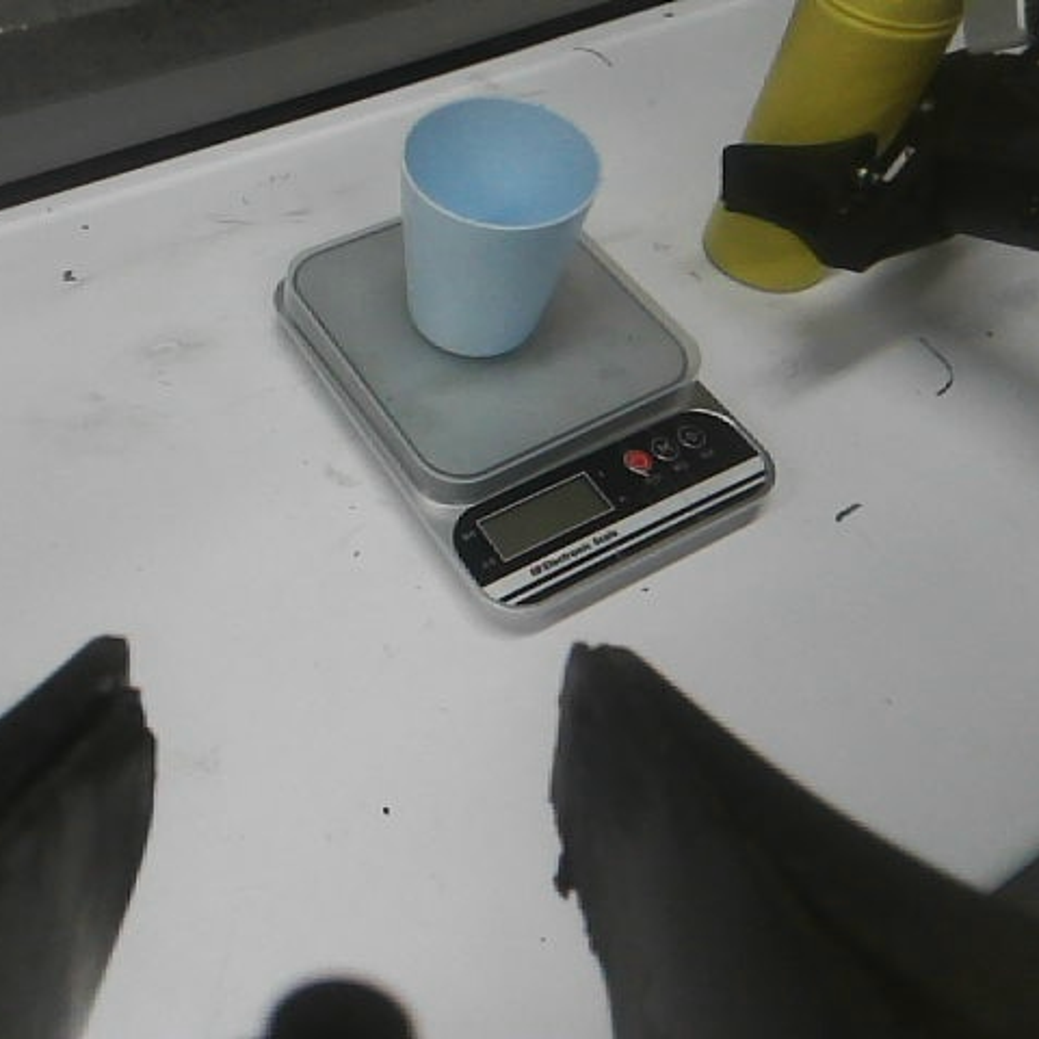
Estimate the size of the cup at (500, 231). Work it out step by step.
True span ≈ 10.0 cm
Edges: (500, 98), (500, 353)
Apparent span = 353 - 98 = 255 px
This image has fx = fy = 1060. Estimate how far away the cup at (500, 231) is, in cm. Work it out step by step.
Depth = focal length · true span / apparent span = 1060 · 10.0 / 255 = 41.6 cm
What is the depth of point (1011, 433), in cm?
48.8
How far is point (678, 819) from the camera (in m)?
0.090
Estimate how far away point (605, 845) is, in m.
0.104
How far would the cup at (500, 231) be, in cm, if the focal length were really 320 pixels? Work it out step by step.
Depth = focal length · true span / apparent span = 320 · 10.0 / 255 = 12.5 cm
